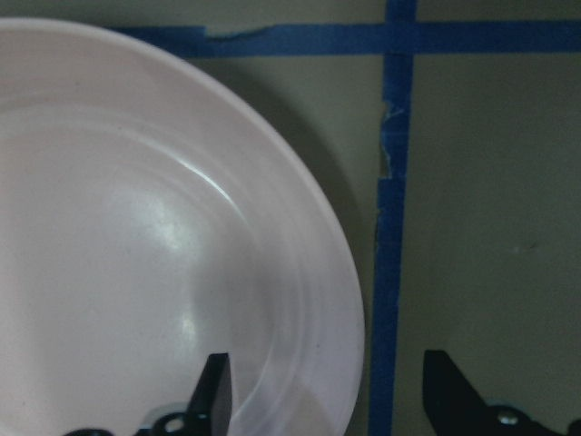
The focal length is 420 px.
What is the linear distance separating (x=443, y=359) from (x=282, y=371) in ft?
0.210

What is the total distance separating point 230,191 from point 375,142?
54 mm

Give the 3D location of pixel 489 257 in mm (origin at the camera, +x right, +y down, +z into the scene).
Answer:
(73, 15, 157)

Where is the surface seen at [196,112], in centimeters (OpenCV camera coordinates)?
(-3.4, -3.6, 14.4)

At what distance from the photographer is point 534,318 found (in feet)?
0.537

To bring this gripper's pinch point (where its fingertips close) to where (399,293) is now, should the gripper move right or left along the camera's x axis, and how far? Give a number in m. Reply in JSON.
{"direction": "right", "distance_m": 0.029}

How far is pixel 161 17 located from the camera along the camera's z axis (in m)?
0.137

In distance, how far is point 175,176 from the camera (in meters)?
0.151

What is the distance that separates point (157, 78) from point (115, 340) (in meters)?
0.103

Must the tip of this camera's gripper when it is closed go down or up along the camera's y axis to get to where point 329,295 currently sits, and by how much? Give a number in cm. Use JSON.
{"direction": "up", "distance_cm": 2.8}

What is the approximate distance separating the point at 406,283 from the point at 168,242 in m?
0.091

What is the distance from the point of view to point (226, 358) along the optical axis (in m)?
0.148

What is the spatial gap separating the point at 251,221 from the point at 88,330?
0.080 metres

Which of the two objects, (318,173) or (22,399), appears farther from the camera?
(22,399)

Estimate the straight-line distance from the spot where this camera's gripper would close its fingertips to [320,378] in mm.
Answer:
13

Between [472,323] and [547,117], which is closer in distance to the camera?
[547,117]

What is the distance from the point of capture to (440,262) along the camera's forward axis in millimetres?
158

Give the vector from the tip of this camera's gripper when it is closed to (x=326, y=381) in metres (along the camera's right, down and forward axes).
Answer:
(0.001, 0.008, 0.011)

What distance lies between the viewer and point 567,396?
172 mm

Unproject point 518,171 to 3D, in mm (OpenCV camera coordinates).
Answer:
(80, -16, 149)

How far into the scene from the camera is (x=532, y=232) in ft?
0.508

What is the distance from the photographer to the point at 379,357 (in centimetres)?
16.9

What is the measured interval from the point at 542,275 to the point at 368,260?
67mm

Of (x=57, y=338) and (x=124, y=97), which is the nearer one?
(x=124, y=97)

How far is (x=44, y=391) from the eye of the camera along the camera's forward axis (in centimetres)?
17.5
